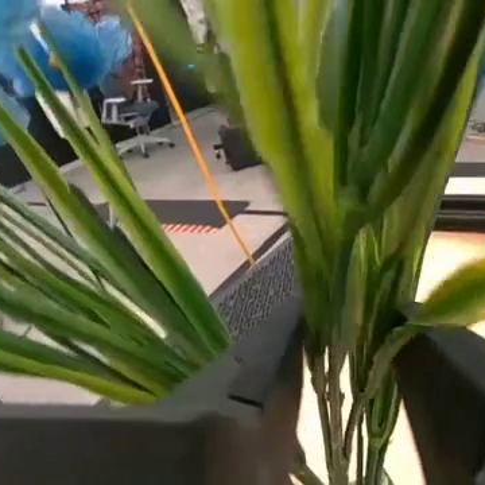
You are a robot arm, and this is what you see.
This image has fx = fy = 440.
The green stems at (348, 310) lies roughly 1.7 centimetres from the fingertips.
